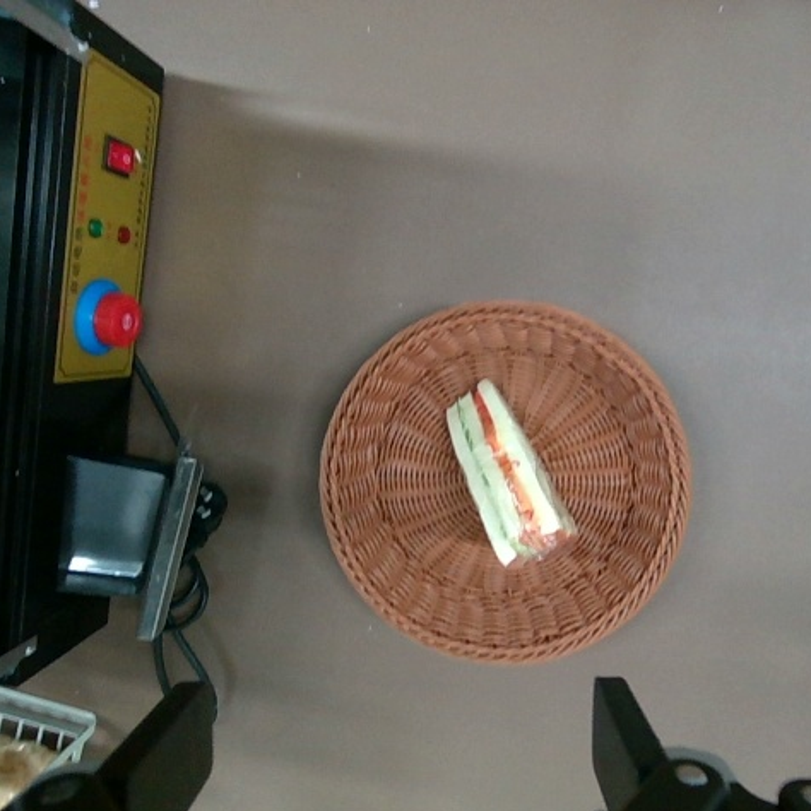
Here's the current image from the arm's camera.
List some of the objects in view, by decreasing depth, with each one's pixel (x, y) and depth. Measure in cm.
1. brown wicker basket: [401, 520]; 57.8 cm
2. wrapped sandwich: [522, 517]; 46.0 cm

